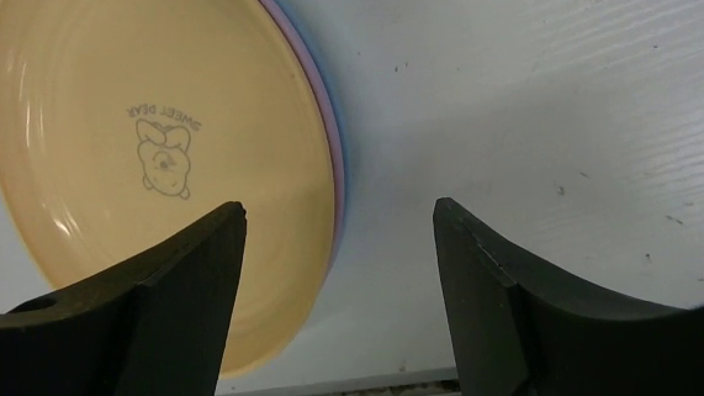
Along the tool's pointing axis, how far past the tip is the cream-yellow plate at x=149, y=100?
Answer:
Something like 3.1 inches.
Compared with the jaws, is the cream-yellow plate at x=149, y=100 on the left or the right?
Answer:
The answer is left.
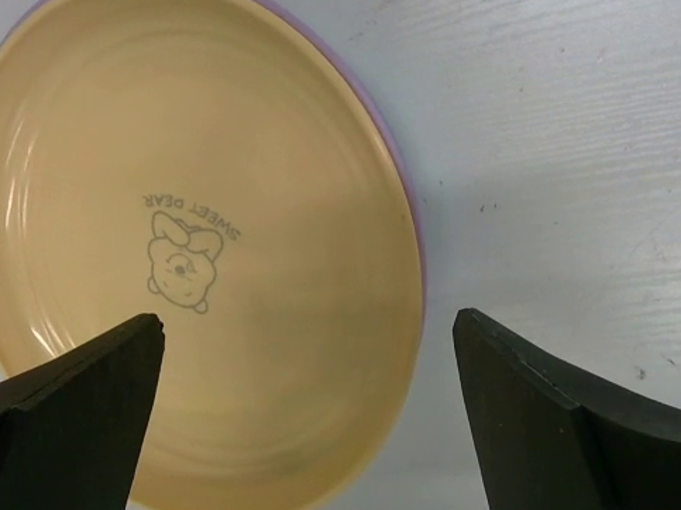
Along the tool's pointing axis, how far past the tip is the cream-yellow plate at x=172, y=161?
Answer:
Something like 3.1 inches.
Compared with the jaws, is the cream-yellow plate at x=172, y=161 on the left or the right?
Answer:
The answer is left.
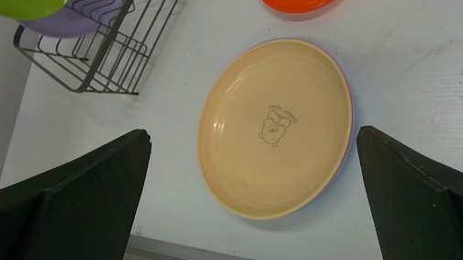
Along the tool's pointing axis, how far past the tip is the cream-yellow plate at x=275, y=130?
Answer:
Something like 5.7 inches.
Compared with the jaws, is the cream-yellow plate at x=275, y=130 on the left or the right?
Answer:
The answer is right.
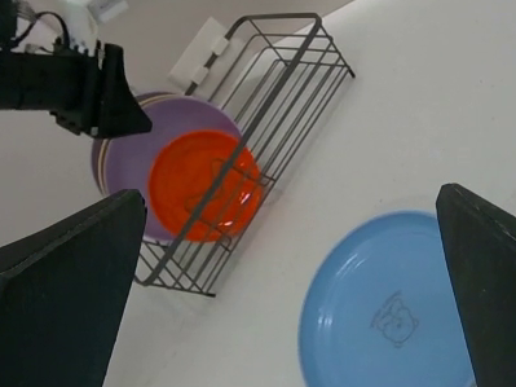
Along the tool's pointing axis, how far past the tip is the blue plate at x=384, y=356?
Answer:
Something like 2.1 inches.
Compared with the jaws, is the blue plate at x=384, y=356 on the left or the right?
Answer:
The answer is right.
